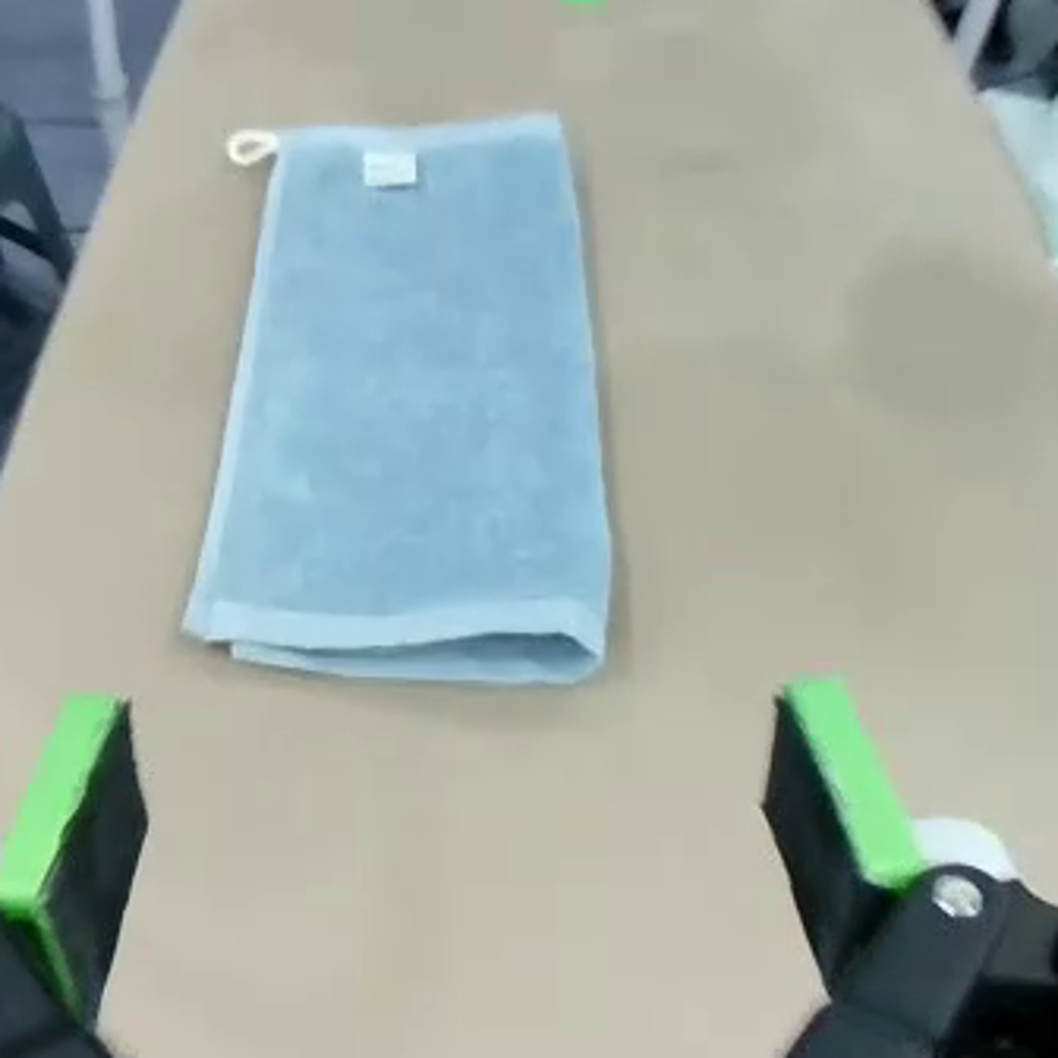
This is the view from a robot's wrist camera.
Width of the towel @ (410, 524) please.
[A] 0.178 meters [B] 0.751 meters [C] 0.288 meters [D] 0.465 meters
A
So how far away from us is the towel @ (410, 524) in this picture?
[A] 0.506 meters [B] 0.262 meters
A
